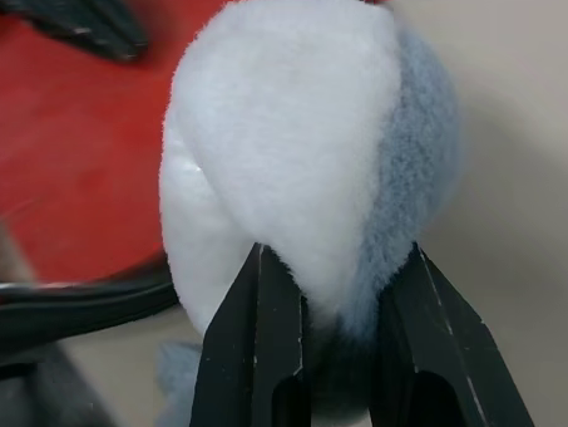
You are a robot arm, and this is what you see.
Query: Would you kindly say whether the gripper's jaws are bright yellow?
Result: No, they're black.
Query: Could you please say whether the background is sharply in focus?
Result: It's rather blurry.
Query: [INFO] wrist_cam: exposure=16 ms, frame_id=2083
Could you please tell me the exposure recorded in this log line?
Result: The recorded exposure is 16 ms.
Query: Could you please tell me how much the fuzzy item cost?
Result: Sorry, the photo can't show that.
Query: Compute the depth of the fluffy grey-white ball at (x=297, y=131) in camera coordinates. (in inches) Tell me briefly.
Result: 2.7 inches or so.
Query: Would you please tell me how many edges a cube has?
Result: Twelve edges.
